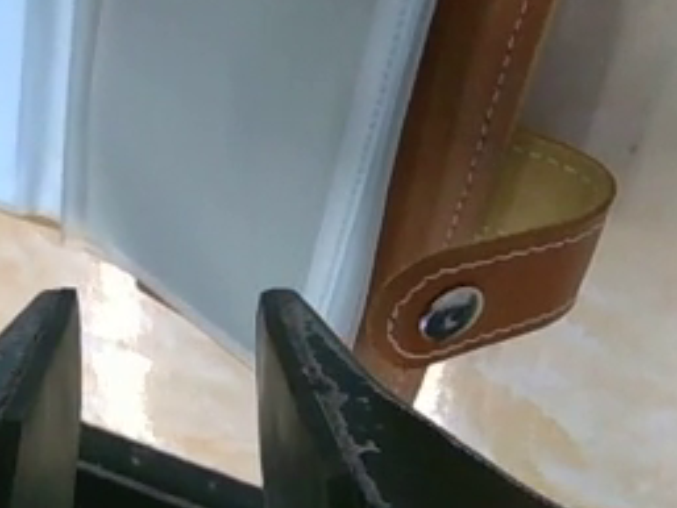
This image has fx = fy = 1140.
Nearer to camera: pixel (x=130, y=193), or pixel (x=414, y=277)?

Pixel (x=414, y=277) is nearer the lens.

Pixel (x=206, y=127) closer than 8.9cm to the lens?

no

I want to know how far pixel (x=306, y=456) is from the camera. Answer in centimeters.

The depth is 9.6cm.

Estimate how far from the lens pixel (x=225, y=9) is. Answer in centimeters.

The depth is 16.6cm.

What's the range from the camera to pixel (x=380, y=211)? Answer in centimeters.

Somewhere near 16.9cm.

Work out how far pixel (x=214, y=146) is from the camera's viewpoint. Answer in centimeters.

About 17.9cm from the camera.

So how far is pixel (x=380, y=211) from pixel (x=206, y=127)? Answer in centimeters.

About 3.1cm, straight-line.

